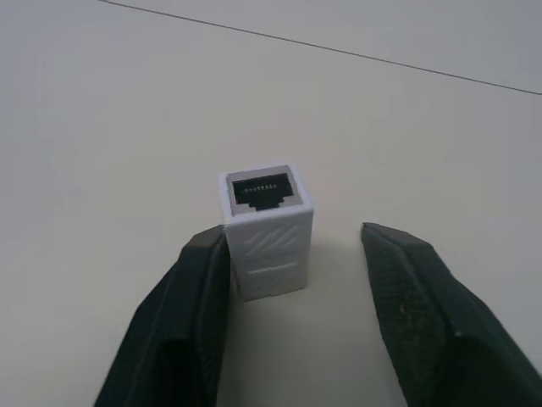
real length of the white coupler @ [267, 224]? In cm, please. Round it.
4 cm
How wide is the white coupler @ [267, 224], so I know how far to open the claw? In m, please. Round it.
0.02 m
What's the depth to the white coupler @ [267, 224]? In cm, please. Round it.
8 cm
